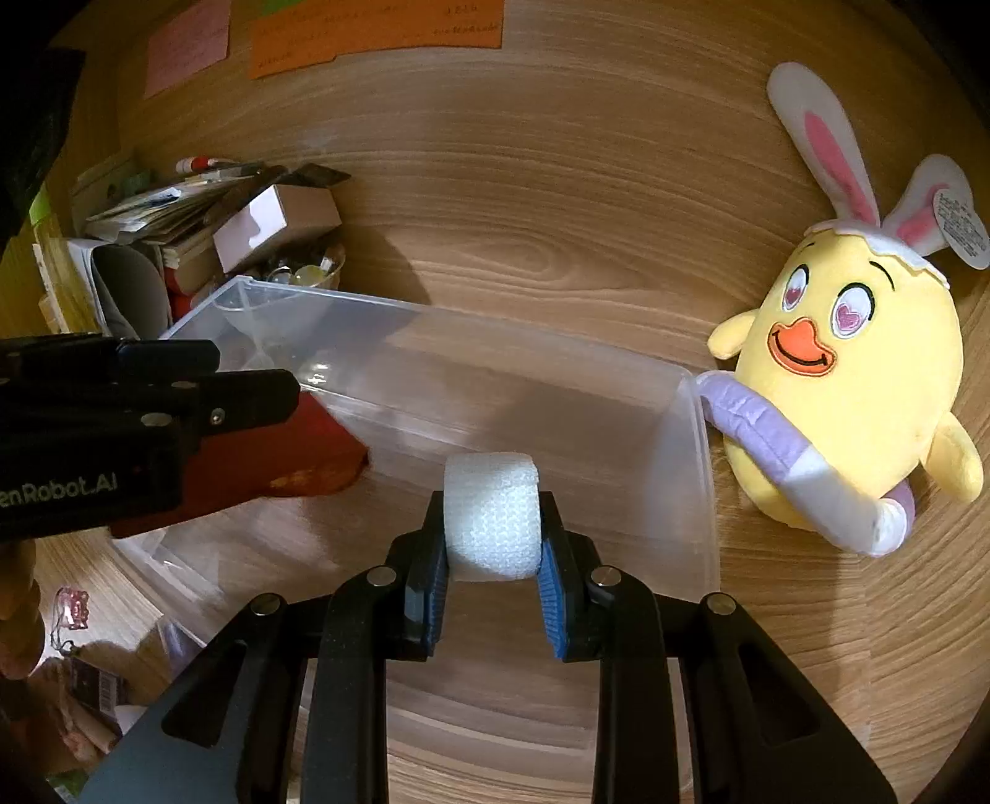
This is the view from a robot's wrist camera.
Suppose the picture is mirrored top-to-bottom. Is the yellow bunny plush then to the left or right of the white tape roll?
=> right
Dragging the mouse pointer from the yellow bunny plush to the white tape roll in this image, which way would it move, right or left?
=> left
